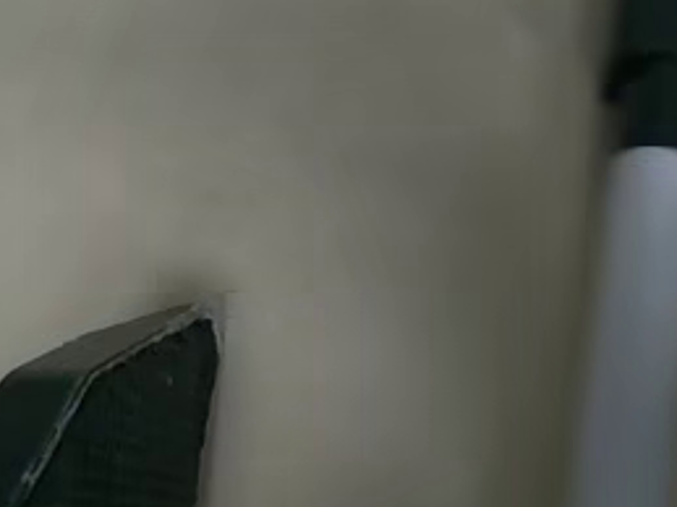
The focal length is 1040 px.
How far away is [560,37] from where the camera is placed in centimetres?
11.0

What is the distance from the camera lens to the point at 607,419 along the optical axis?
0.093 meters

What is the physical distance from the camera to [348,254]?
10.3cm

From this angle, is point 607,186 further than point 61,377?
Yes

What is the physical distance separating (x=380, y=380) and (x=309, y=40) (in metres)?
0.039

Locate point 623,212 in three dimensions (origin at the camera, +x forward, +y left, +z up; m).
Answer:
(0.100, -0.028, 0.004)

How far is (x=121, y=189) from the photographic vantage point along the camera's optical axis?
108mm

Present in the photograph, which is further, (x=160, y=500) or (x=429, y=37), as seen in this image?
(x=429, y=37)

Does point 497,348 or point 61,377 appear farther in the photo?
point 497,348

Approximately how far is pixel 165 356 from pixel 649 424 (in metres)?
0.043

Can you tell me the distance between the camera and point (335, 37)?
0.113 metres

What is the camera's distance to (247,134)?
0.360ft

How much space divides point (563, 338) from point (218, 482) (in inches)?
1.37

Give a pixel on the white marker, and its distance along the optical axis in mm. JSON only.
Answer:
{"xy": [633, 330], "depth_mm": 96}

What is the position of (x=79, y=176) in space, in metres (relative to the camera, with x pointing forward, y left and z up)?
(0.109, 0.026, 0.008)

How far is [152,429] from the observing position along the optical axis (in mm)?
86

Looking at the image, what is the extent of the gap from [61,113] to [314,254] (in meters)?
0.032

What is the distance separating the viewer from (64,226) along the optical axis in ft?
0.351
